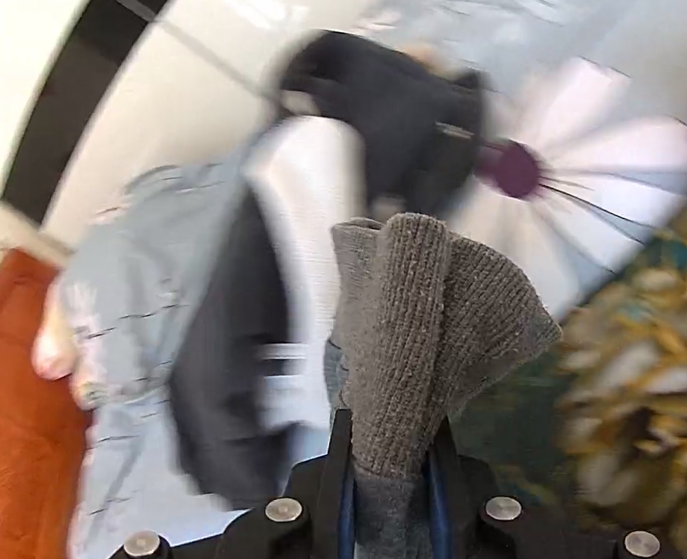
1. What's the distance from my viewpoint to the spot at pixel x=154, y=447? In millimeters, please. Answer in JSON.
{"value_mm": 621}
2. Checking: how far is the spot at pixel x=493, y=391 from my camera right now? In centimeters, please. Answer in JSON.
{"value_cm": 27.5}
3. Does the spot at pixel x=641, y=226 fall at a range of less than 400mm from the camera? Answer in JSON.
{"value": true}
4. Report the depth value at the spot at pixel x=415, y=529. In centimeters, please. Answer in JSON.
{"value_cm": 9.8}
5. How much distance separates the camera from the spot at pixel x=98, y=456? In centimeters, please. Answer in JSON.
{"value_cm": 70.8}
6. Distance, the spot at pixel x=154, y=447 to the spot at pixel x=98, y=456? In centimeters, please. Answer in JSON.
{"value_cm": 19.7}
